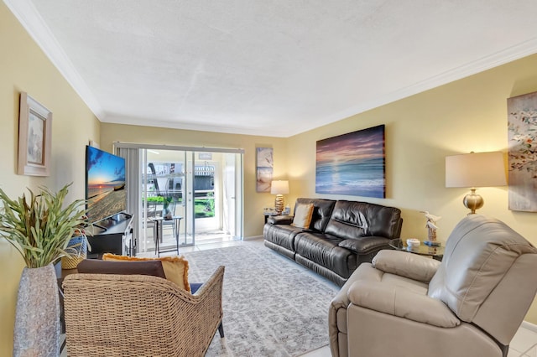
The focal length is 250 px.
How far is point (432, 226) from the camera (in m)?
2.650
